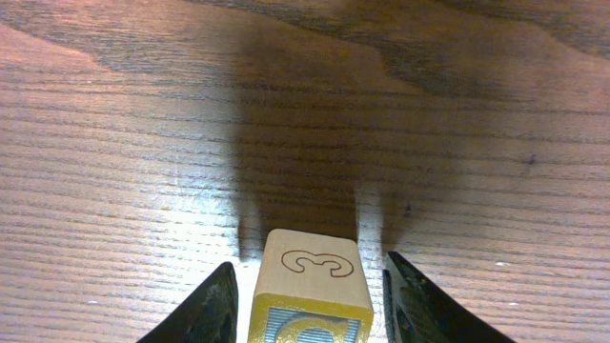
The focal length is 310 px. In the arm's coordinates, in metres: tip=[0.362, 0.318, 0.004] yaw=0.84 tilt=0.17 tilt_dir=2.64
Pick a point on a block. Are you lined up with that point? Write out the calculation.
Block: pixel (312, 308)
Where the gripper would land: (301, 283)
Gap right in the picture ≈ 0.003 m
Gap up in the picture ≈ 0.007 m, after correcting for the viewing angle (in raw pixels, the point is below the landing spot)
Picture right, in the arm's axes = (cos(yaw), sin(yaw)) = (cos(0.84), sin(0.84)) = (0.667, 0.745)
Picture up, in the arm's axes = (-sin(yaw), cos(yaw)) = (-0.745, 0.667)
Move = gap right × picture right + gap up × picture up = 0.003 × (0.667, 0.745) + 0.007 × (-0.745, 0.667) = (-0.003, 0.007) m
Target = tip + move = (0.362, 0.318) + (-0.003, 0.007) = (0.359, 0.325) m
Distance to move = √((-0.003)² + 0.007²) = 0.008 m
Lined up (within 0.02 m)? 0.008 < 0.02, so yes
